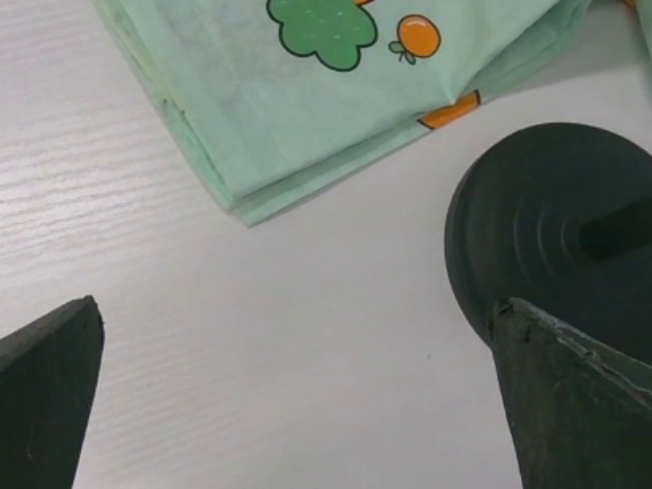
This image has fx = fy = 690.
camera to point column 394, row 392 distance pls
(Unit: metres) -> 0.27 metres
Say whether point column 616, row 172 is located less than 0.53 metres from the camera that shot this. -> yep
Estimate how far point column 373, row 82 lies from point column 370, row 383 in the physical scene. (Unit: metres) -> 0.13 metres
